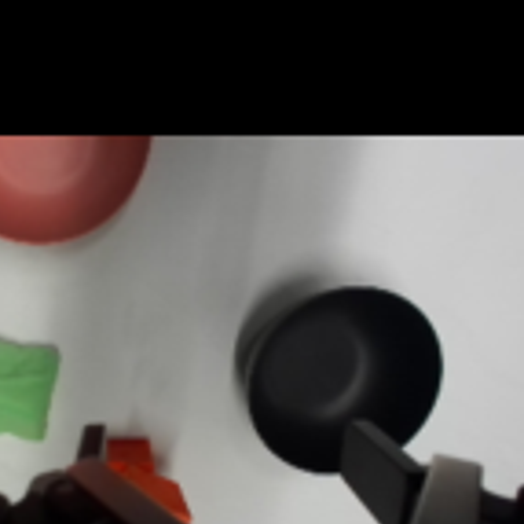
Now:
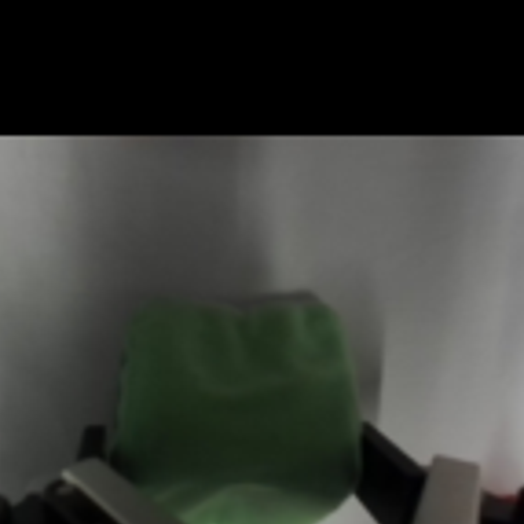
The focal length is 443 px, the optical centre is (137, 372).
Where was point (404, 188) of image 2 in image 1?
[89, 308]
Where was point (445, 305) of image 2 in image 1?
[107, 354]
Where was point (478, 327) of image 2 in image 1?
[121, 364]
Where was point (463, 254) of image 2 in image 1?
[114, 335]
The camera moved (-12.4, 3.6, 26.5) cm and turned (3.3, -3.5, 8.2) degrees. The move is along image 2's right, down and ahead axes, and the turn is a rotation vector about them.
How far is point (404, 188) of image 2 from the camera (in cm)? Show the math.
In image 1: (89, 308)
Lens distortion: small
Corrected for the turn = (89, 308) rotated by (-3.3, 3.5, -8.2) degrees = (110, 340)
Disparity in x = 110 - 404 = -294 px
Pixels from centre = 110 - 137 = -27 px
Depth = (focal length * move right - pixels from centre * move ahead) / disparity = (443 * (-12.4) - (-27) * 26.5) / (-294) = (-5493.2 - (-715.5)) / (-294) = -4777.7 / (-294) = 16.3 cm
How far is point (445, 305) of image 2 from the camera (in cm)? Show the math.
In image 1: (107, 354)
Lens distortion: small
Corrected for the turn = (107, 354) rotated by (-3.3, 3.5, -8.2) degrees = (134, 382)
Disparity in x = 134 - 445 = -311 px
Pixels from centre = 134 - 137 = -3 px
Depth = (focal length * move right - pixels from centre * move ahead) / disparity = (443 * (-12.4) - (-3) * 26.5) / (-311) = (-5493.2 - (-79.5)) / (-311) = -5413.7 / (-311) = 17.4 cm
